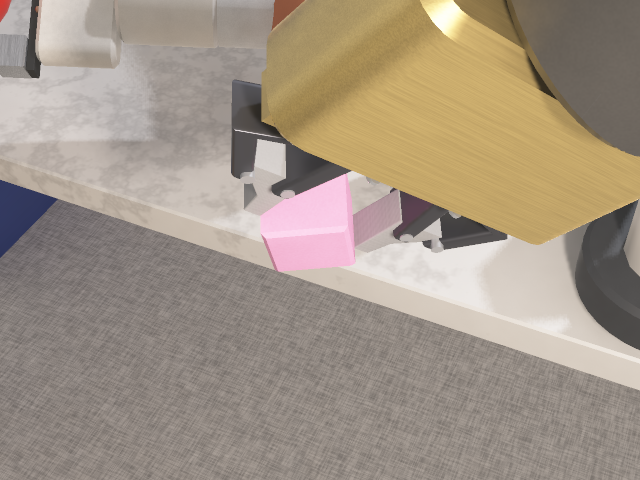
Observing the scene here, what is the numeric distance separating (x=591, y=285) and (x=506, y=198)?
1.171 ft

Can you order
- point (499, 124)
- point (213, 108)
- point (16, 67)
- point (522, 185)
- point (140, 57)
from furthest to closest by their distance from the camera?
1. point (140, 57)
2. point (213, 108)
3. point (16, 67)
4. point (522, 185)
5. point (499, 124)

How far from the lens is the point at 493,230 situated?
0.996 feet

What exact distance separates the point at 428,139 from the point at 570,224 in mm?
70

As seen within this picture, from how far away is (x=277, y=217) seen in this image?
0.960 feet

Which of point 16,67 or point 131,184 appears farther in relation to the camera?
point 131,184

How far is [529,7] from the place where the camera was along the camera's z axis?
0.663ft

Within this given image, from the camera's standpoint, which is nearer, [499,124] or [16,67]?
[499,124]

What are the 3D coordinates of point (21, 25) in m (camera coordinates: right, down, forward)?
(-0.294, -0.211, 0.883)

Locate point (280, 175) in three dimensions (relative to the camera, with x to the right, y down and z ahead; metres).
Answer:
(-0.012, -0.020, 0.271)

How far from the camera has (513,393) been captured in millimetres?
1664

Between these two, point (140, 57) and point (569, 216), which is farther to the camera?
point (140, 57)

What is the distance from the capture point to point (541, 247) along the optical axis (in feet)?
2.15

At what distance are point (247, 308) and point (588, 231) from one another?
1.26m

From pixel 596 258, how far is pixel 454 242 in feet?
1.04

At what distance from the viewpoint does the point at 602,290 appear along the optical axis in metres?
0.58

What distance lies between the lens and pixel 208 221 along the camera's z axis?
679 millimetres

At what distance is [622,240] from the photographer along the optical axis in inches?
23.94

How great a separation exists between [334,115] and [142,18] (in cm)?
44.7

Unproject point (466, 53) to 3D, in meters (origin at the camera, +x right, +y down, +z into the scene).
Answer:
(0.033, -0.042, 0.201)

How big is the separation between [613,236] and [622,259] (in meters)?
0.02

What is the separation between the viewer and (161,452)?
1587 millimetres

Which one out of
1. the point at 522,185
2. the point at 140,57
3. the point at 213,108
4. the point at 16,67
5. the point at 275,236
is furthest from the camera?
the point at 140,57
